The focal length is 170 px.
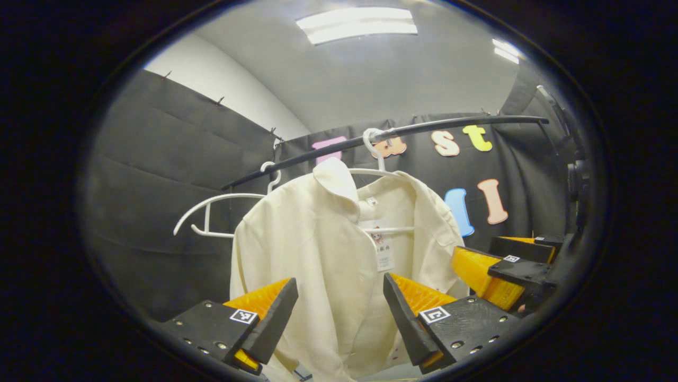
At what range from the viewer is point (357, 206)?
0.592 ft

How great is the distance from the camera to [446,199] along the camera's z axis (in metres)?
0.77

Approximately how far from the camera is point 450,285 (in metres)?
0.18

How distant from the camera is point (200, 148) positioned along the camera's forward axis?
703mm

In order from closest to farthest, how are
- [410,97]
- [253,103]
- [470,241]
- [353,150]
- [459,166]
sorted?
[470,241]
[459,166]
[353,150]
[253,103]
[410,97]

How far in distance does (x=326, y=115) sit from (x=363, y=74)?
3.083 feet

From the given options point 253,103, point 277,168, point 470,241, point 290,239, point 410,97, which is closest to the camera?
point 290,239

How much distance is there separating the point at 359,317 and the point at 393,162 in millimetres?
974

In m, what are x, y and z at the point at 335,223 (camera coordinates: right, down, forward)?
(-0.003, 0.041, 0.190)

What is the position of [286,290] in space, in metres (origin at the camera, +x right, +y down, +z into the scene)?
(-0.043, 0.093, 0.114)

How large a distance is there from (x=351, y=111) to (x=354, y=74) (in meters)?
0.68

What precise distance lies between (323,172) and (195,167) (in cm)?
89.4

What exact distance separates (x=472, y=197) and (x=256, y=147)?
1.49m

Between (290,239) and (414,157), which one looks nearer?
(290,239)

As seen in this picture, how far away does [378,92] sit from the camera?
181.0cm

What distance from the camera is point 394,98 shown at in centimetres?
186.7

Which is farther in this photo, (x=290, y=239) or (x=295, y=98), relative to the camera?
(x=295, y=98)

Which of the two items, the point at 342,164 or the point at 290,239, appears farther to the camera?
the point at 342,164

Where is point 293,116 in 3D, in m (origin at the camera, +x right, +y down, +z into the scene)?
(-0.659, -1.250, 2.195)

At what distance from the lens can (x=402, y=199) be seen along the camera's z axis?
0.943 feet

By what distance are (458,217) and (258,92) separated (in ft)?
7.57

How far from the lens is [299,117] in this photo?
2.35m

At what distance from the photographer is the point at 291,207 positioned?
0.623 feet
